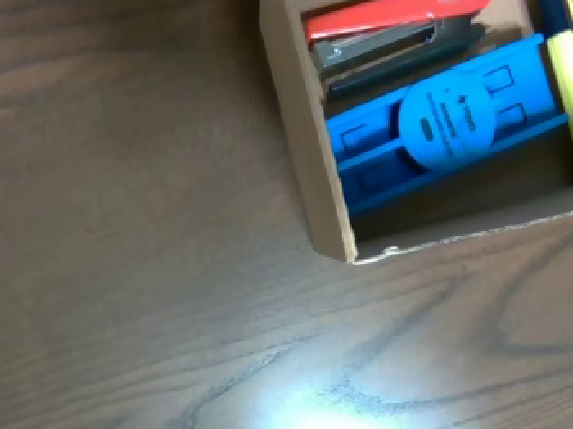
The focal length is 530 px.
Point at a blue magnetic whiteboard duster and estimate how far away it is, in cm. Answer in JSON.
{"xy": [454, 118], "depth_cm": 28.1}
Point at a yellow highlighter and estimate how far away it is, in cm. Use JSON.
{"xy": [559, 33], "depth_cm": 29.2}
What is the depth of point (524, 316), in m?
0.329
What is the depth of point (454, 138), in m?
0.283
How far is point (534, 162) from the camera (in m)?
0.316
